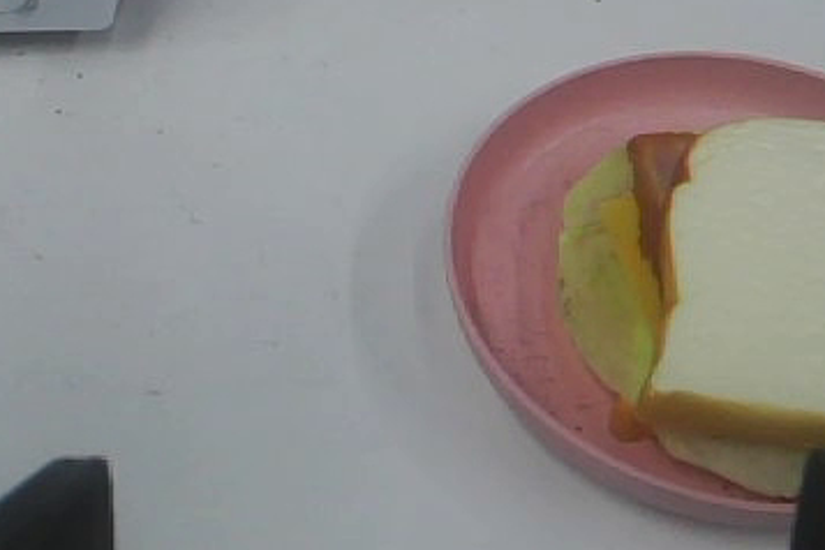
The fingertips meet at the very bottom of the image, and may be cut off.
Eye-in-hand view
Operator: The round pink plate at x=511, y=223 vs. the sandwich at x=819, y=301 — which is nearer the gripper?
Robot: The sandwich.
